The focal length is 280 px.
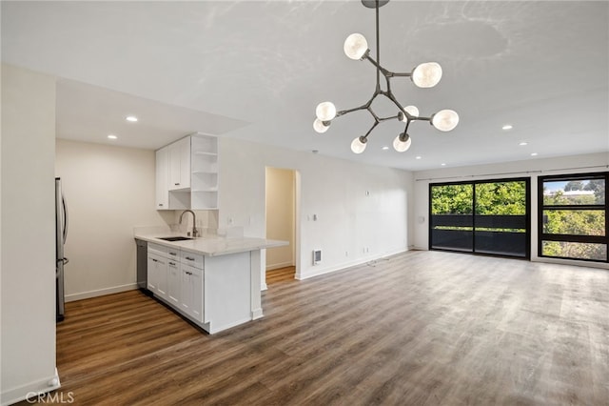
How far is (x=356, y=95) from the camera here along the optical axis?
9.00 feet

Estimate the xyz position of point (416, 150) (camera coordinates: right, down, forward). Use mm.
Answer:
(2239, -1058, 5598)

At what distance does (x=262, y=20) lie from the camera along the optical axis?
5.40ft

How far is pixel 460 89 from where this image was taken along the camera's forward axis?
2.62 meters

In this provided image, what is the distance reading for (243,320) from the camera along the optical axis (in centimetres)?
339

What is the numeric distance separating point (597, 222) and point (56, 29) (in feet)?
30.4

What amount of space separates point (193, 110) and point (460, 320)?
157 inches

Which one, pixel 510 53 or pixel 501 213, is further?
pixel 501 213

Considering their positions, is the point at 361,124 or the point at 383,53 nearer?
the point at 383,53

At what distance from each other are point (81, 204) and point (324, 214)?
4.22 m

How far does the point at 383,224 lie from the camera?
7.72 meters

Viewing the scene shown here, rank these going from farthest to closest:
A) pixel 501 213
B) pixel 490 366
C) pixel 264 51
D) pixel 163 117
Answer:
pixel 501 213
pixel 163 117
pixel 490 366
pixel 264 51

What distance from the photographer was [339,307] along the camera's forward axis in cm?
388

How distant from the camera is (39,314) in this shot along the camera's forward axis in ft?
7.05

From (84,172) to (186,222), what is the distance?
5.56ft

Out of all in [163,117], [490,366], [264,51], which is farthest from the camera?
[163,117]

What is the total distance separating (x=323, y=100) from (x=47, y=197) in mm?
2517

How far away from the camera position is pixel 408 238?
892 cm

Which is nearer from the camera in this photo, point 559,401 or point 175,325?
point 559,401

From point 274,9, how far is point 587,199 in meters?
8.18

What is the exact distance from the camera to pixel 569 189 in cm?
655

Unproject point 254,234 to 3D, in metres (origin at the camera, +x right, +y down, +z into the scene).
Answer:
(-0.85, 0.54, 4.75)

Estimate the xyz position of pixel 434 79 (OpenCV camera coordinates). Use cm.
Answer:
(61, -58, 132)
